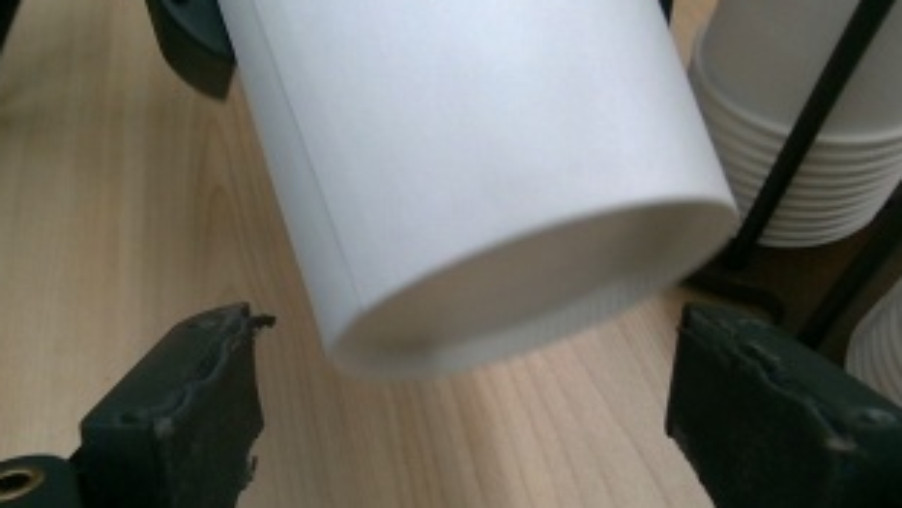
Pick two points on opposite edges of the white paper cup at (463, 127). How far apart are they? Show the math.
Real size ≈ 5.6 cm
Endpoints: (277, 183), (677, 63)
Size in pixels = √((677 - 277)² + (183 - 63)²) = 418 px
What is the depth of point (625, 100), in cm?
7.5
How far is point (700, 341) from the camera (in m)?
0.087
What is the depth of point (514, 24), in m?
0.072
